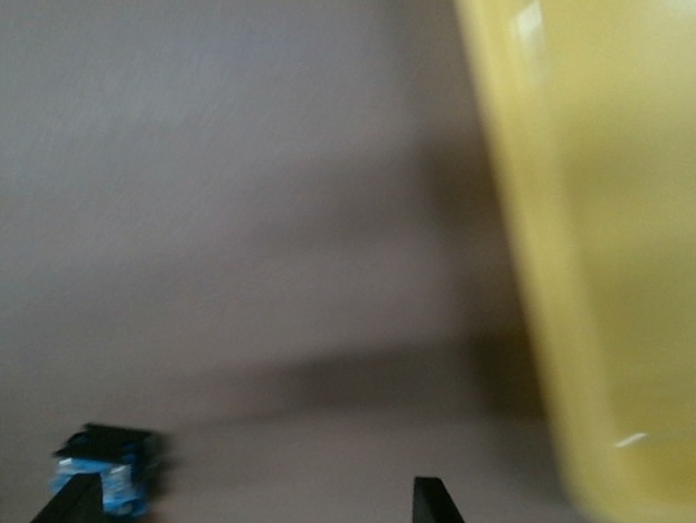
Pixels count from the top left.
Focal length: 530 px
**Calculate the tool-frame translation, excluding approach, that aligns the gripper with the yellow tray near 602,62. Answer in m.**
To line the gripper up with the yellow tray near 602,62 in its own frame, it should move 0.116 meters to the right and 0.137 meters up.

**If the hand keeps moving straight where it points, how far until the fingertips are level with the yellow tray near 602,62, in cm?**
Looks like 3.1 centimeters.

